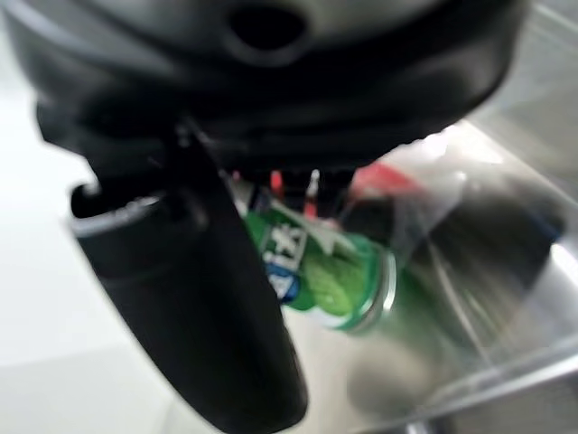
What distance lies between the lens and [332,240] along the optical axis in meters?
0.122

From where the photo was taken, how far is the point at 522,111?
0.128 meters

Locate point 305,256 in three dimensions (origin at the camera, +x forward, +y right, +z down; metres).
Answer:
(0.118, 0.008, 0.013)

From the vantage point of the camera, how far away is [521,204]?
0.117 metres

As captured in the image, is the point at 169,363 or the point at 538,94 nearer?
the point at 169,363

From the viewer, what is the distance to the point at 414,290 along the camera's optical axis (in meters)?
0.140

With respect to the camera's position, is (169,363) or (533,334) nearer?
(169,363)

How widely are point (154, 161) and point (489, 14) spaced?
0.073 meters

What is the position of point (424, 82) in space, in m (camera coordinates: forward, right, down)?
(0.058, 0.029, -0.031)

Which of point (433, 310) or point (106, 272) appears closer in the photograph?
point (106, 272)

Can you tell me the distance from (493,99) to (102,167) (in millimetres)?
168

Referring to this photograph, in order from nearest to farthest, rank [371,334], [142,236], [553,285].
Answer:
[142,236] → [553,285] → [371,334]

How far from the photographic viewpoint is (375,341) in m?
0.158

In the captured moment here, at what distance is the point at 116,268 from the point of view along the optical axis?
0.062 m

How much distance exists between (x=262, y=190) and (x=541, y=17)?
15.8 cm

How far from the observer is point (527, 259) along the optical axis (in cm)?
11.8

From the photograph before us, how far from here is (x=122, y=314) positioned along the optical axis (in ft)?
0.224

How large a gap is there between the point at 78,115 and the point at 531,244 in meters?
0.161

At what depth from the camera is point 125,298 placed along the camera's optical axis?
2.57 inches

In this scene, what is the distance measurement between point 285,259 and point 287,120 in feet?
0.222

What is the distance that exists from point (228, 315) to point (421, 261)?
104 millimetres

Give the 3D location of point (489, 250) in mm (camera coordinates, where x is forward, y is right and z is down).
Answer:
(124, 92, 11)

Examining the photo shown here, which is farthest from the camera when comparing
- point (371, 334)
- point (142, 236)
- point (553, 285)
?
point (371, 334)
